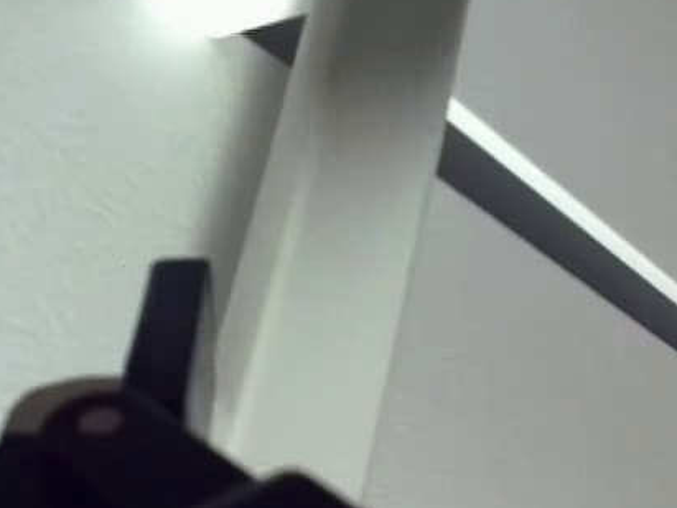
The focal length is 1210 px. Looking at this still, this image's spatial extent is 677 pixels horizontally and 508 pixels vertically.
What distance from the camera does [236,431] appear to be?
164 millimetres

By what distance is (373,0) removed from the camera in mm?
193

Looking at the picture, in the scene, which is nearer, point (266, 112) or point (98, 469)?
point (98, 469)

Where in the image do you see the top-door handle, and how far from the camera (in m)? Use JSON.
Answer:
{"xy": [354, 160], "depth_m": 0.185}

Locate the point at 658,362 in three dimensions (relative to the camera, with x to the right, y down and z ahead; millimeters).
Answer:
(109, 36, 417)

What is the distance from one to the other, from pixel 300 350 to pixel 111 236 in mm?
71

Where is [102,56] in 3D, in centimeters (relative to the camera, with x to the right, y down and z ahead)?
(-4.6, -3.9, 23.5)

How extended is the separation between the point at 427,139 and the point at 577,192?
0.198 m

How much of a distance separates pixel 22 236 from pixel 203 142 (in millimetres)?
49

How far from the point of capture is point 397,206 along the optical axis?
18.9 cm

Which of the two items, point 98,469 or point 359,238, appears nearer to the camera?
point 98,469

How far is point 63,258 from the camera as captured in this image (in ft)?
0.731

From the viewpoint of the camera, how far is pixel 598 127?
403mm

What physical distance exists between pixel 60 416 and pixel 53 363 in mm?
104

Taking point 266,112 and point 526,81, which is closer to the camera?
point 266,112

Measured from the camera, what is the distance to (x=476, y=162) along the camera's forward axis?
35.9cm

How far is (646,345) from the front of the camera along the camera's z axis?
0.409m

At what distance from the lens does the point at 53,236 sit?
222 millimetres
